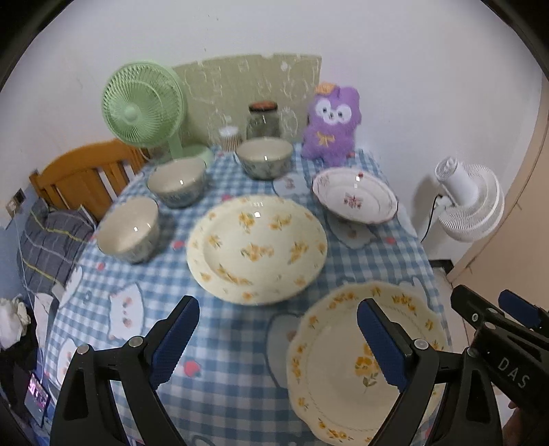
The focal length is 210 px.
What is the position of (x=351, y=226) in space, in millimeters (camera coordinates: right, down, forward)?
(135, -24, 368)

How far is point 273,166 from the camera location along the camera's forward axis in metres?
0.399

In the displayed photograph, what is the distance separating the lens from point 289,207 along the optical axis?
0.354 meters

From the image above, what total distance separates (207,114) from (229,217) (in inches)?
15.23

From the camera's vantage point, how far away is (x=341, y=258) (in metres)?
0.320

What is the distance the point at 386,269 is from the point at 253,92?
535 millimetres

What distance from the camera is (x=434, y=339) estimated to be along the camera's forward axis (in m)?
0.193

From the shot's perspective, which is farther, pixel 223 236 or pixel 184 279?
pixel 223 236

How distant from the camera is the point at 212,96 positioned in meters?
0.471

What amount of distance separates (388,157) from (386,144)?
0.052 meters

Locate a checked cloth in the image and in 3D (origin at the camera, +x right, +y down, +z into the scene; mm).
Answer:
[219,371], at (-70, 159, 213)

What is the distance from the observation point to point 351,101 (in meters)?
0.418

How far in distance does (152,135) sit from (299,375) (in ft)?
1.628

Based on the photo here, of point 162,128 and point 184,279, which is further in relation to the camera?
point 162,128

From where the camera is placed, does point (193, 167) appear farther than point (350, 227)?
Yes

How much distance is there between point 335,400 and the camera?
0.564 ft

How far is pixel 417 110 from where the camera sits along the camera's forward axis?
45.4 cm

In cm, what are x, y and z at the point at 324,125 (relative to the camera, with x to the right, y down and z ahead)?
(11.4, -27.6, 44.8)
